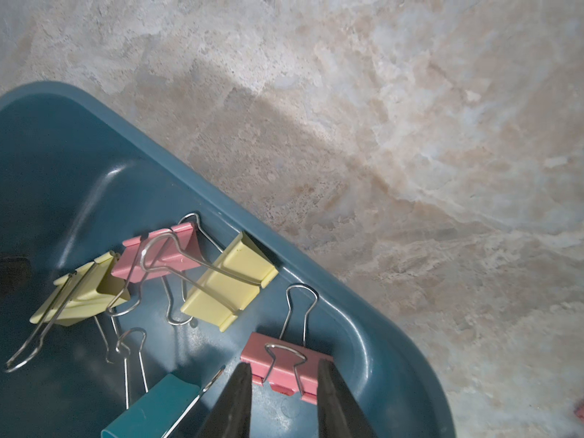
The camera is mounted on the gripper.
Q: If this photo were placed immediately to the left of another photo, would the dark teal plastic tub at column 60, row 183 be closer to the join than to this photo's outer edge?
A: No
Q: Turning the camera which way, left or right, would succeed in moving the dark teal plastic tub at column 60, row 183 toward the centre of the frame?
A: Left
